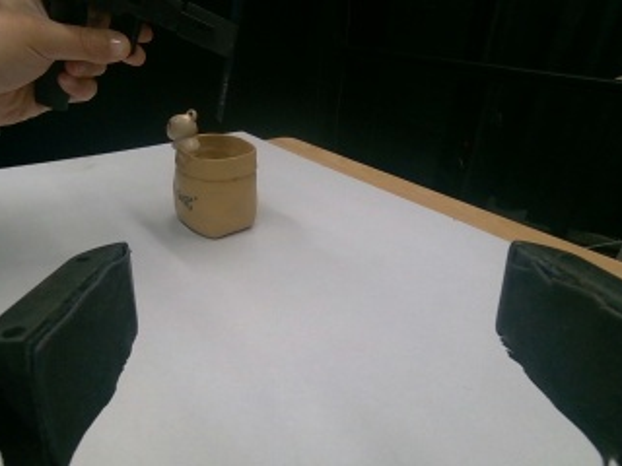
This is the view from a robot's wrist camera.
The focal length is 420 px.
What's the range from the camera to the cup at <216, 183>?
Approx. 358 mm
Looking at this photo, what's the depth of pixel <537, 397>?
Approx. 254 mm
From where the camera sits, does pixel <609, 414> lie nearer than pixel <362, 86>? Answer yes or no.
Yes
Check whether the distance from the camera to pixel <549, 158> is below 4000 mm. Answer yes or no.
Yes
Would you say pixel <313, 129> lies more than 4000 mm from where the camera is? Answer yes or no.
No
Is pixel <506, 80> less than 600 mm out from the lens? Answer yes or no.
No
